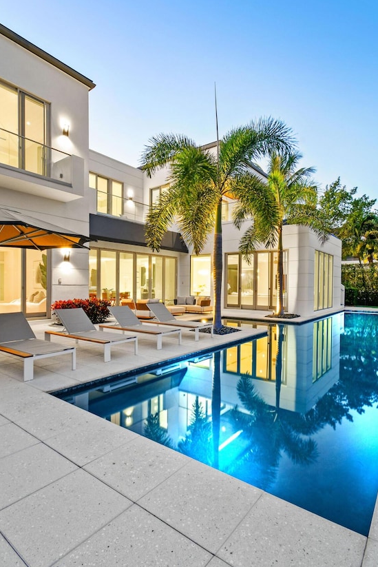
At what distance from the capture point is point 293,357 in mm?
8379

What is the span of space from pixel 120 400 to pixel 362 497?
11.7 ft

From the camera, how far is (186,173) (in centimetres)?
955

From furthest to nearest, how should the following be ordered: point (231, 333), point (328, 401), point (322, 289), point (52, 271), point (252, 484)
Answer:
point (322, 289)
point (52, 271)
point (231, 333)
point (328, 401)
point (252, 484)

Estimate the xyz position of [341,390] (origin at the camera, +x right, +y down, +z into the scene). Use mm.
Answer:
(2805, 1955, 6036)

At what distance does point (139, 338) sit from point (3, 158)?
23.8 ft

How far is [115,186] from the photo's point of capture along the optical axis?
67.9ft

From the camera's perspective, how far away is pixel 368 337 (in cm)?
1151

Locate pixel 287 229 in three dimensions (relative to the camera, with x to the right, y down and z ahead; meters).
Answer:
(5.10, -2.83, 16.73)

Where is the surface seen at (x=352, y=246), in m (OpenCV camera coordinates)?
(14.90, -3.34, 29.32)

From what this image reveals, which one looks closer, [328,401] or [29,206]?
[328,401]

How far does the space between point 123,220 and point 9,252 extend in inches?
216

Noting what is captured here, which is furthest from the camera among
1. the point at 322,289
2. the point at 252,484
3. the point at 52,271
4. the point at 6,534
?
the point at 322,289

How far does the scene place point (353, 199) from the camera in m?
29.5

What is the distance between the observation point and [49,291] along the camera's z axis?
12.7 metres

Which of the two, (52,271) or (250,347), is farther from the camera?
(52,271)

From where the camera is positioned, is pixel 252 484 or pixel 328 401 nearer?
pixel 252 484

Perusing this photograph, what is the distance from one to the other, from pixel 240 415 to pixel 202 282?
1546 cm

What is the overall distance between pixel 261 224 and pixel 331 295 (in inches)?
492

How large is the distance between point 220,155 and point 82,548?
10.4 metres

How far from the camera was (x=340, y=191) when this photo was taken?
28.9 metres

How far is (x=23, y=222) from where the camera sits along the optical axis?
569 cm

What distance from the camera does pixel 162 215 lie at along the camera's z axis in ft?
36.4
